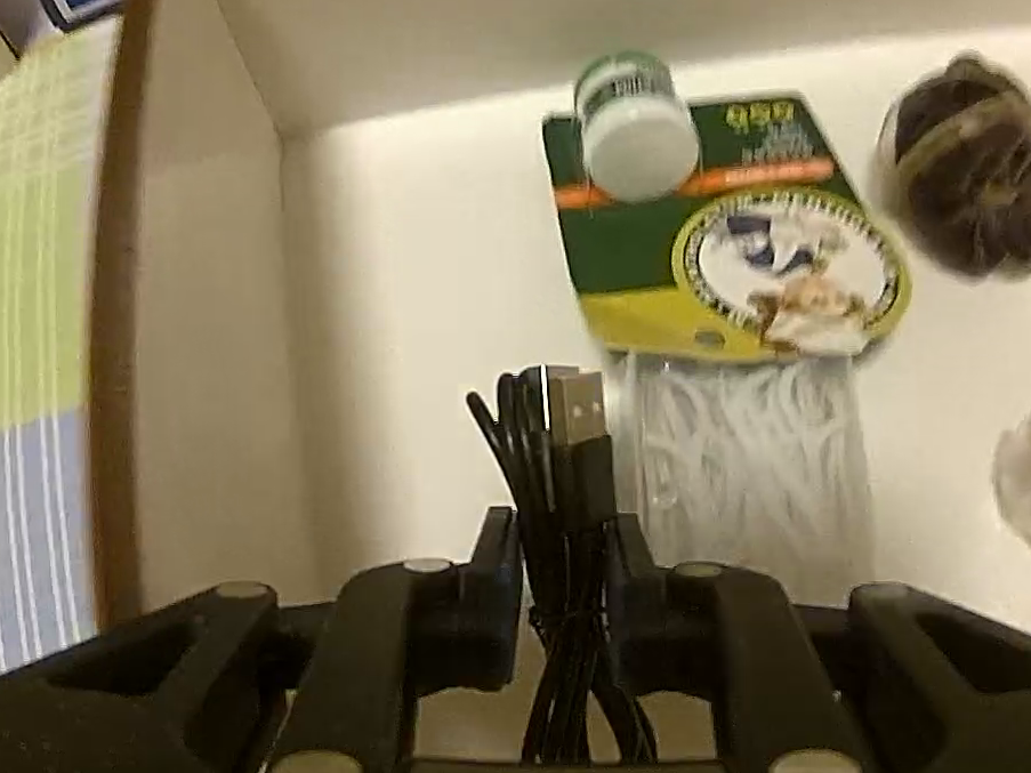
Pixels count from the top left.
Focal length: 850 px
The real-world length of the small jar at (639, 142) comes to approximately 0.044 metres.
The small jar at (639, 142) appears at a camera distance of 0.228 metres.
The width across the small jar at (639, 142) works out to 0.031 metres.
